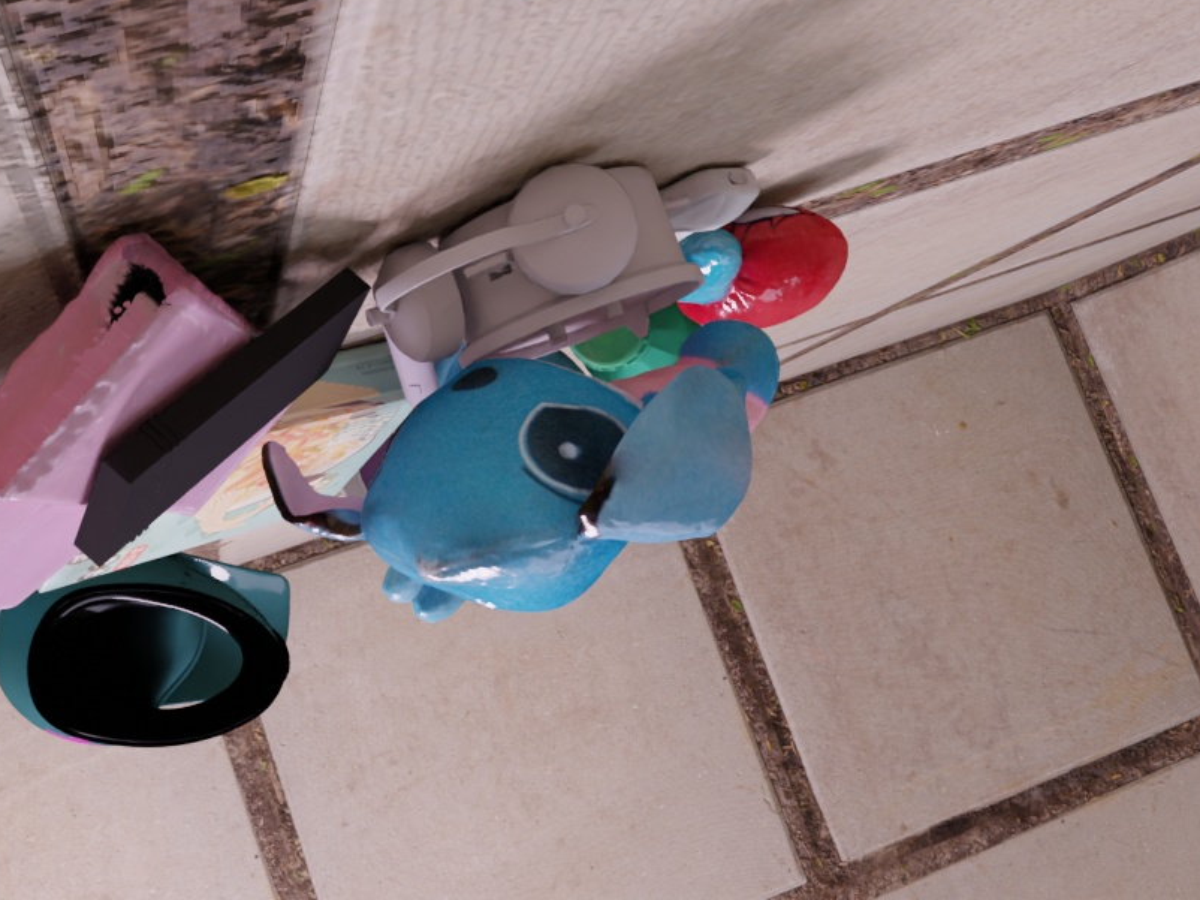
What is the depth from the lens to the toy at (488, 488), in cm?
56.8
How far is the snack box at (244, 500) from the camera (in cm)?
74.6
